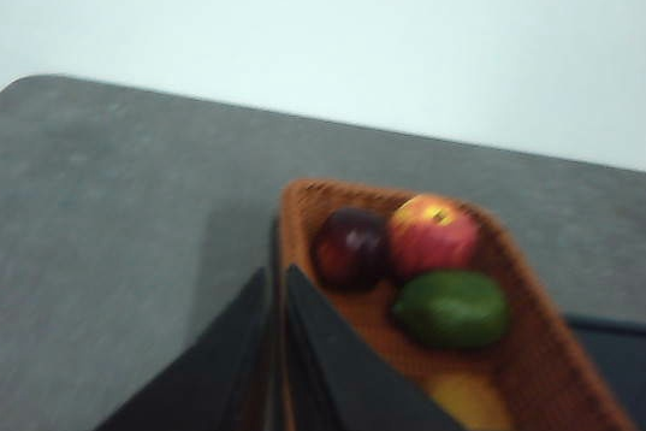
### Does the dark purple fruit appear on the right-hand side relative to the gripper?
a: Yes
b: No
a

### Does the brown wicker basket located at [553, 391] appear on the right-hand side relative to the gripper?
a: No
b: Yes
b

### How far forward is the brown wicker basket, measured from the fingertips along where the gripper points?
a: 0.462 m
b: 0.102 m
c: 0.169 m
d: 0.279 m
c

### How much further along its pointing direction must the tool tip go to reach the level of the dark purple fruit?
a: 0.137 m
b: 0.071 m
c: 0.264 m
d: 0.509 m
c

